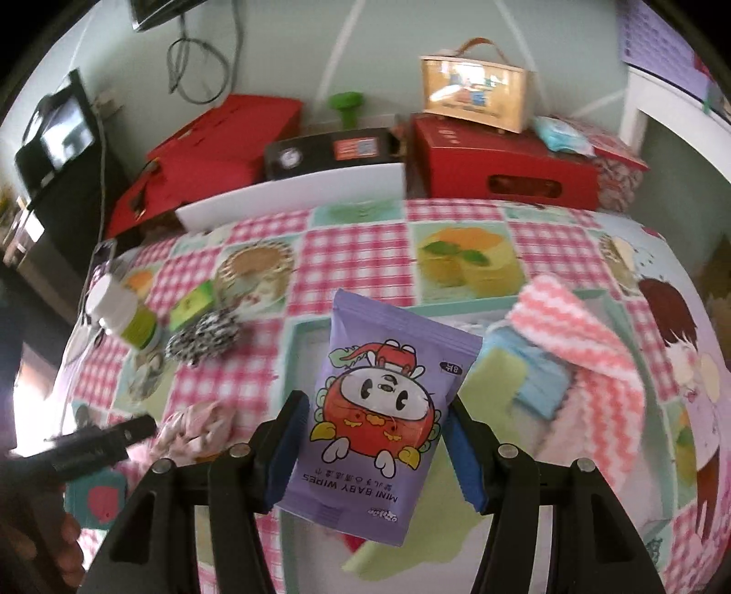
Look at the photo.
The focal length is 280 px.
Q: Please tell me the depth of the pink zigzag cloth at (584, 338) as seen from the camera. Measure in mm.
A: 167 mm
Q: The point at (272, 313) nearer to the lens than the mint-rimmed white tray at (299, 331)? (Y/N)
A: N
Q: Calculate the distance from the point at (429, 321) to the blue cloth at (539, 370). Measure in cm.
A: 12.9 cm
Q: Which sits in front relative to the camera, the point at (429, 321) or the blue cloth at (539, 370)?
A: the point at (429, 321)
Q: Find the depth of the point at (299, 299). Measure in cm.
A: 27.9 cm
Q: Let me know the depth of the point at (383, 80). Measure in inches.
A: 18.0 in
